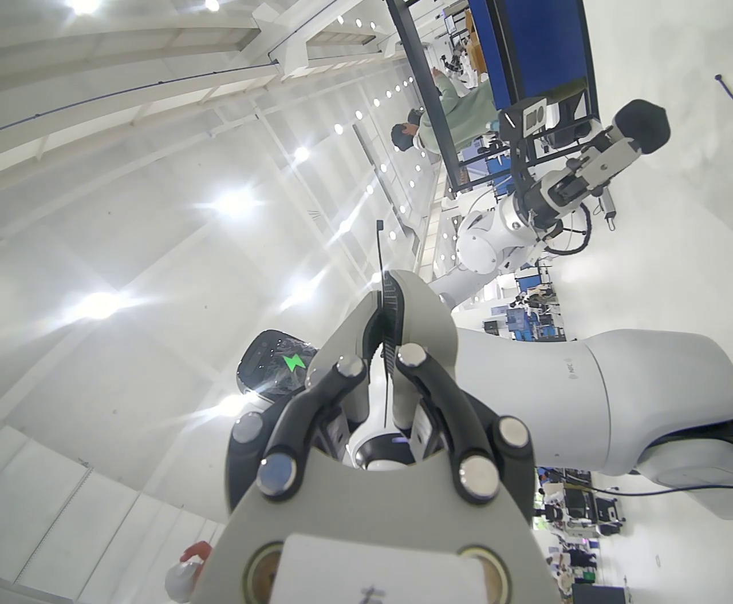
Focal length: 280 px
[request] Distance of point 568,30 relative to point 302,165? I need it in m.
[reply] 3.88 m
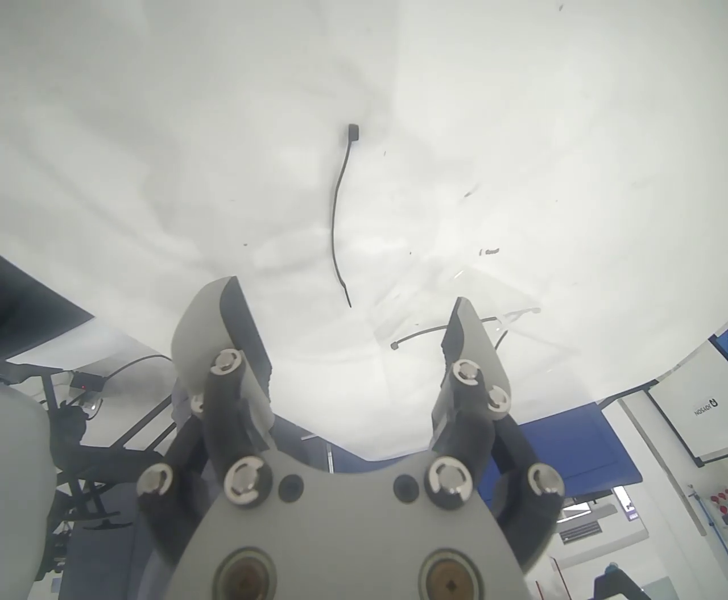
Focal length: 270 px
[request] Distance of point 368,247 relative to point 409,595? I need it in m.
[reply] 0.12 m
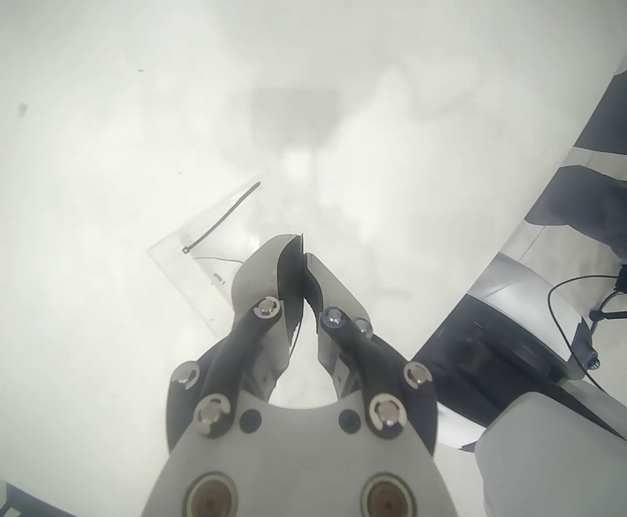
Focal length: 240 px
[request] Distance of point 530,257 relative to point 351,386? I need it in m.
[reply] 1.36 m
